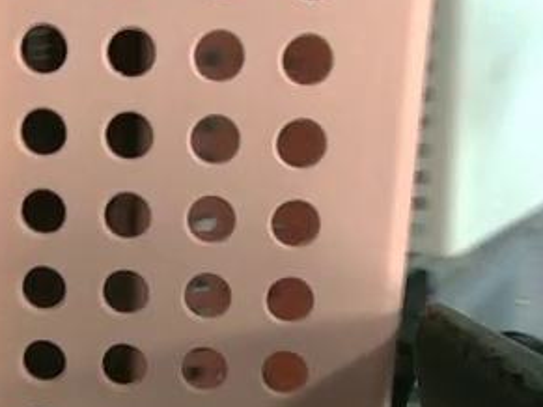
whats closer to the camera pixel (271, 155) or pixel (461, 219) -> Pixel (271, 155).
What's the depth to pixel (27, 280)? -> 130 mm.
In terms of distance from the camera, by what margin does pixel (534, 230) exceed pixel (473, 75)? -> 314 mm.
how far is pixel (271, 155) from pixel (277, 14) in real life -> 23 mm.
How far are pixel (473, 75) and pixel (27, 280) from each other? -> 303 mm.
